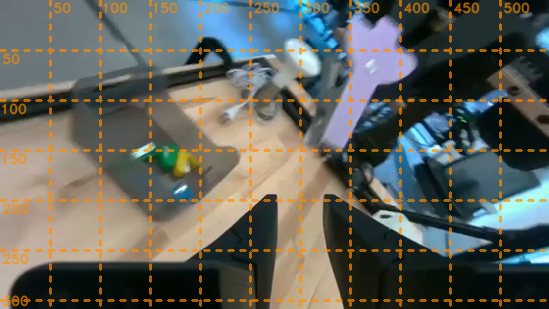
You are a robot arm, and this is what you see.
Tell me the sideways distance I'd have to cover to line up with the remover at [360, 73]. Right: 2.4 centimetres.
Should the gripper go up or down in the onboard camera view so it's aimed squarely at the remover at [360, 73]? Up.
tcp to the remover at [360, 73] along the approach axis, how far About 2.1 centimetres.
